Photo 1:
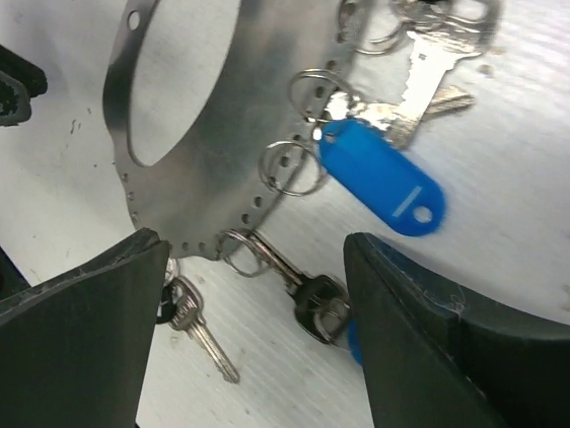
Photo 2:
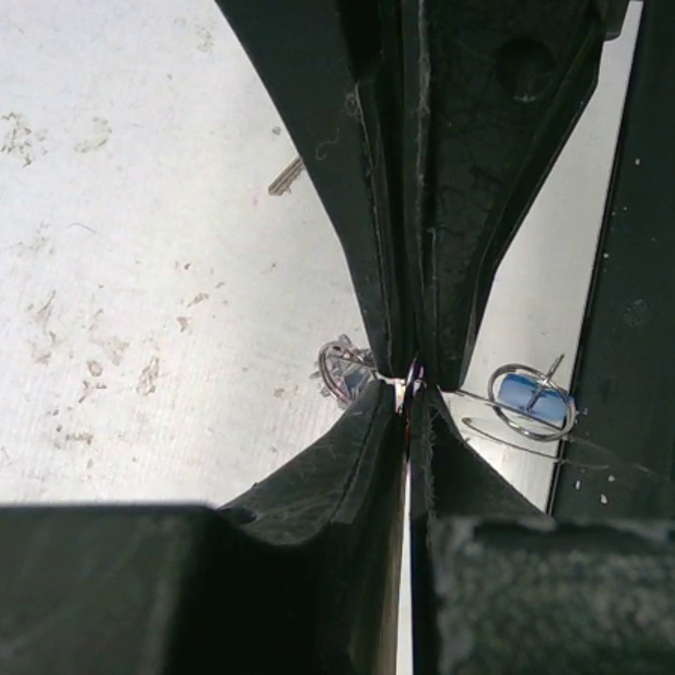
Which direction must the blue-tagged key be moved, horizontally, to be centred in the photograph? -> left
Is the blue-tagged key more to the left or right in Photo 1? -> right
